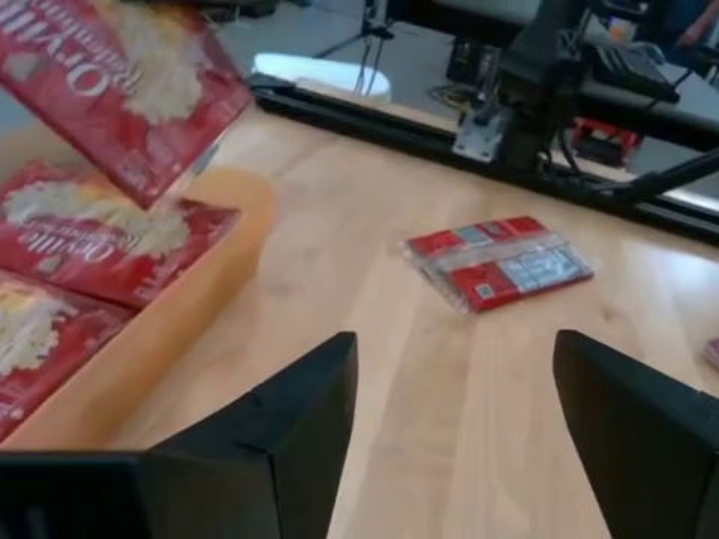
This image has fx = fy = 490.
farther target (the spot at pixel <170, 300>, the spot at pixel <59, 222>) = the spot at pixel <59, 222>
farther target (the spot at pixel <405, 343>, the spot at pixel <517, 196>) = the spot at pixel <517, 196>
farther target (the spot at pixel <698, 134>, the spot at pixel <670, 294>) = the spot at pixel <698, 134>
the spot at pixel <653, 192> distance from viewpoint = 54.7 centimeters
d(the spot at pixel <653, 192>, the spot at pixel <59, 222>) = 58.9 centimeters
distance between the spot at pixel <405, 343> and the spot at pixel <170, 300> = 15.8 centimeters
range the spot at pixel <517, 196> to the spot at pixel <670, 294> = 20.1 centimeters
